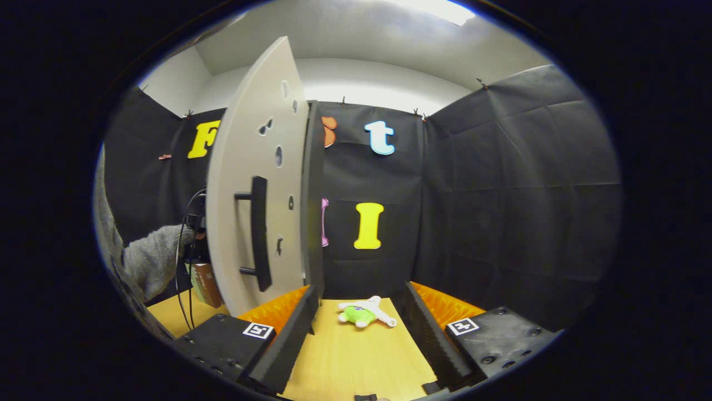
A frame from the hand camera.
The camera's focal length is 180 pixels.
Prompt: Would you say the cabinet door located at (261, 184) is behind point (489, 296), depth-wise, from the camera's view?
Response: No.

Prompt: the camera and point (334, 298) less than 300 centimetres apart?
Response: Yes.

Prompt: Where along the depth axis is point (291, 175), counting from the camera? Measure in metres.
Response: Roughly 0.406 metres.

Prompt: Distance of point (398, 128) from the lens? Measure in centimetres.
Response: About 114.3 centimetres from the camera.

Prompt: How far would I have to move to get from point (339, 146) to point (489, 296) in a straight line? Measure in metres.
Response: 1.267 metres or so.

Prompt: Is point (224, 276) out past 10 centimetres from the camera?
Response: Yes.

